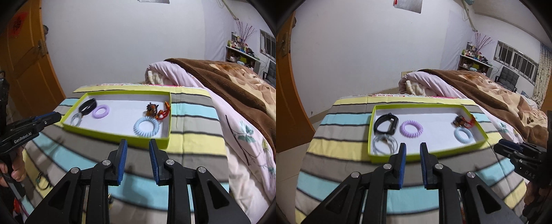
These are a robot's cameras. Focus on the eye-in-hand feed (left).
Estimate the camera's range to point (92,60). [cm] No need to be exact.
About 104 cm.

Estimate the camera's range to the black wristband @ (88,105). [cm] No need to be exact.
Estimated at 32 cm.

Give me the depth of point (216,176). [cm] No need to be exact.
About 12 cm from the camera.

